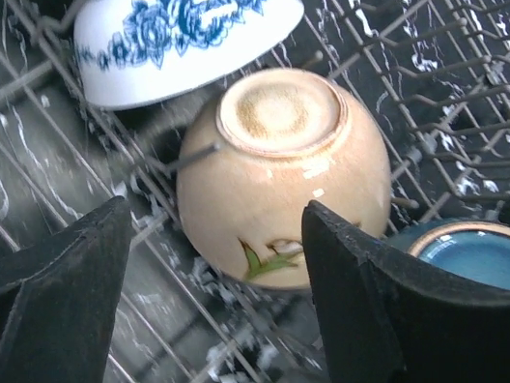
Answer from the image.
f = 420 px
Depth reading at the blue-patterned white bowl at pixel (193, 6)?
From the lens, the blue-patterned white bowl at pixel (193, 6) is about 160 mm away.

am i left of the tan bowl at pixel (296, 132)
yes

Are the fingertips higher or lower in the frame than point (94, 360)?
In the frame, the fingertips appear higher than point (94, 360).

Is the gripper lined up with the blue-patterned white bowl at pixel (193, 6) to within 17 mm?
no

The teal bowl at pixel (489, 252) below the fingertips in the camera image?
Yes.

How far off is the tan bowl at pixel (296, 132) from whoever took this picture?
From where the picture was taken, the tan bowl at pixel (296, 132) is about 183 mm away.

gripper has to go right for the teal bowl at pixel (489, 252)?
yes

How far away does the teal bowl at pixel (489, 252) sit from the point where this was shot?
The depth of the teal bowl at pixel (489, 252) is 165 mm.

